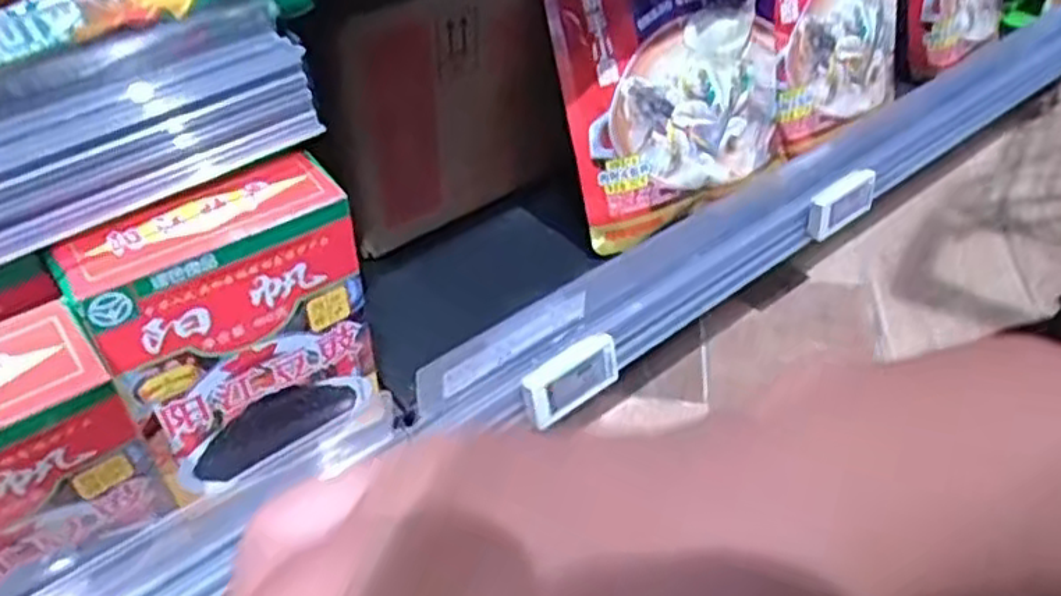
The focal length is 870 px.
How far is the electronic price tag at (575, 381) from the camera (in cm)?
55.7
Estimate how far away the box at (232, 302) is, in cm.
42.5
